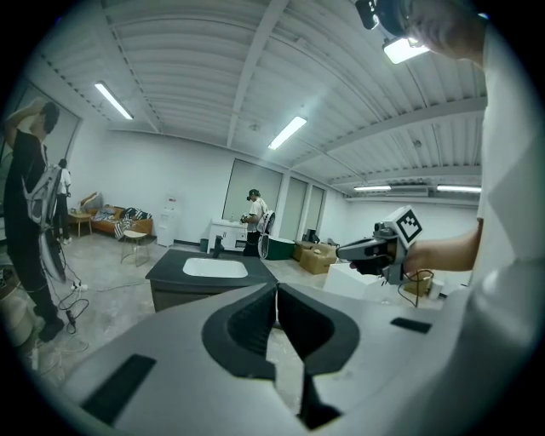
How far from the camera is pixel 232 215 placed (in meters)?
3.514

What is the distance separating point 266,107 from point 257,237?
88.74 inches

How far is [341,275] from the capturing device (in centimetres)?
178.5

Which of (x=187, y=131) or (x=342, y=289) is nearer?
(x=342, y=289)

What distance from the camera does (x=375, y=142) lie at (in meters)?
1.882

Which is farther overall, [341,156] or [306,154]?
[306,154]

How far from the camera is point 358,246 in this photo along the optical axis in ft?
0.770

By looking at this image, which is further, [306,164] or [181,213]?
[306,164]

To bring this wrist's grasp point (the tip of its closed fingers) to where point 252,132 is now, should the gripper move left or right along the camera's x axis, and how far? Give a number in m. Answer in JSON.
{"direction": "left", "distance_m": 0.540}

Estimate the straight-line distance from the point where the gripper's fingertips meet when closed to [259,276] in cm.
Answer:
86.3

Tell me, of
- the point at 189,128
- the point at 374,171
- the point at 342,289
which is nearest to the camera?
the point at 342,289

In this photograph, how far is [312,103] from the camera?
1.504 metres

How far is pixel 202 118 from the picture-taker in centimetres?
212.2

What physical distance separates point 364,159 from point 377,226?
130.83 inches

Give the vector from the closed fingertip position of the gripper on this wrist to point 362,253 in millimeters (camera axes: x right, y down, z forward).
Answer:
(168, 17, 120)

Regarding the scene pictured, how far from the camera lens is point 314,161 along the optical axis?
133.60 inches

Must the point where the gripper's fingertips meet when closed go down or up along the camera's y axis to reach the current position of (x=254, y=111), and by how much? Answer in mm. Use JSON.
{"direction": "up", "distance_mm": 1967}

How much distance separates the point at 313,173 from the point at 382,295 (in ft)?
12.885

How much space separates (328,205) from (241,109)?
166.64 inches

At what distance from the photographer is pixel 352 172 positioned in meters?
3.158

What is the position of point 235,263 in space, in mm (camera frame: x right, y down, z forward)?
(-336, 369, 1007)

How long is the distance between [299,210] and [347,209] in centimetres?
253.3

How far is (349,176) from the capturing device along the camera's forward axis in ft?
12.215

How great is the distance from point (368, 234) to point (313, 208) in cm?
238.1

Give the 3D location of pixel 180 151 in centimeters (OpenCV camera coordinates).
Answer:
(-246.7, -176.5, 266.1)

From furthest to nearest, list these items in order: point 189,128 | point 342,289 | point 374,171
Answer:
point 374,171 → point 189,128 → point 342,289

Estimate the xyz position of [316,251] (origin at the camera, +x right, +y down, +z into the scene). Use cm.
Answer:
(105.2, 85.5, 323.3)
